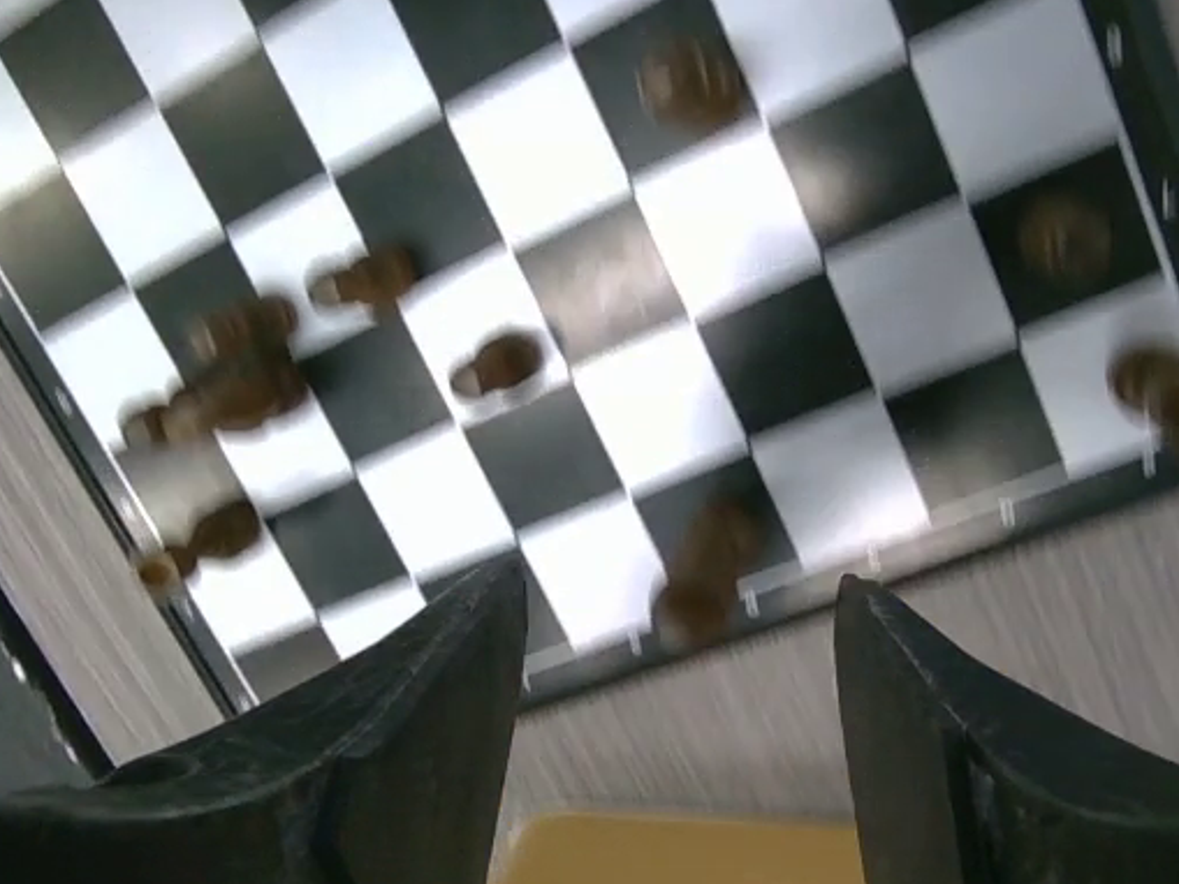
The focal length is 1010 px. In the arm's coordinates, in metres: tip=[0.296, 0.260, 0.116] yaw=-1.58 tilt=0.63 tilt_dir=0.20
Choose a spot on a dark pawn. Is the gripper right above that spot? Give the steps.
Dark pawn: at (1161, 387)
Going straight down, the gripper lands at: (737, 455)
Gap right in the picture ≈ 0.082 m
Gap up in the picture ≈ 0.024 m
Picture right, in the arm's axes = (cos(yaw), sin(yaw)) = (cos(-1.58), sin(-1.58)) = (-0.009, -1.000)
Picture up, in the arm's axes = (-sin(yaw), cos(yaw)) = (1.000, -0.009)
Move = gap right * picture right + gap up * picture up = 0.082 * (-0.009, -1.000) + 0.024 * (1.000, -0.009) = (0.023, -0.082) m
Goal = tip + move = (0.296, 0.260) + (0.023, -0.082) = (0.319, 0.178) m
Distance to move = sqrt(0.023^2 + (-0.082)^2) = 0.085 m
Lined up (within 0.02 m)? 0.085 >= 0.02, so no
